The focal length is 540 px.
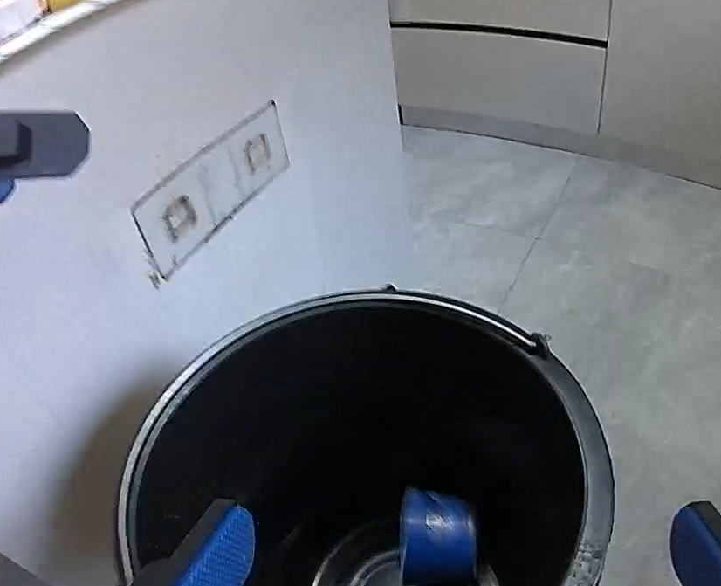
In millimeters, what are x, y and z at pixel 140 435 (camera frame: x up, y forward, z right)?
(-72, 266, -122)

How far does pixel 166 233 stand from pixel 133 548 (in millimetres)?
271

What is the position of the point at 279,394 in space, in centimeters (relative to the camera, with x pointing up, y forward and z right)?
(-6.2, 33.3, -5.2)

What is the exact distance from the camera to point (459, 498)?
37.6 centimetres

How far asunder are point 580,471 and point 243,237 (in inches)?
15.36

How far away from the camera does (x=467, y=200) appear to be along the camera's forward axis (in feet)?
5.092

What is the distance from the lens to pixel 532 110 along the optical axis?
1.680 metres

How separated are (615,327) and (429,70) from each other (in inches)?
45.47

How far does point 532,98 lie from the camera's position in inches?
64.94

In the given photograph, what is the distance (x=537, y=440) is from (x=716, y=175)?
1620 mm

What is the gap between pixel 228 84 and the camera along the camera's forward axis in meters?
0.430

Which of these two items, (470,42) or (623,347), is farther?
(470,42)

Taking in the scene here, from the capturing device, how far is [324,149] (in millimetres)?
585

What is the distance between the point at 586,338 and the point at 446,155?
2.967 feet

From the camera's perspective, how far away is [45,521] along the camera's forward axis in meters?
0.347

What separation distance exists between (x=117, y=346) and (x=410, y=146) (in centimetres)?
160.3

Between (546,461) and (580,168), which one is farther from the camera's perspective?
(580,168)

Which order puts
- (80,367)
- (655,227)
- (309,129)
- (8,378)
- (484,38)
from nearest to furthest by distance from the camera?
(8,378), (80,367), (309,129), (655,227), (484,38)

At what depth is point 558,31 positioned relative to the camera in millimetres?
1436

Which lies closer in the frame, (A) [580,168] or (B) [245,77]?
(B) [245,77]

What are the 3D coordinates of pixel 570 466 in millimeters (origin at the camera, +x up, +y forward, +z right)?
(-82, 230, 98)

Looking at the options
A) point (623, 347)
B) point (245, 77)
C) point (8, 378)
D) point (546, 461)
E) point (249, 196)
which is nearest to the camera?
point (546, 461)

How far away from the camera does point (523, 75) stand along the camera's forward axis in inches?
63.46
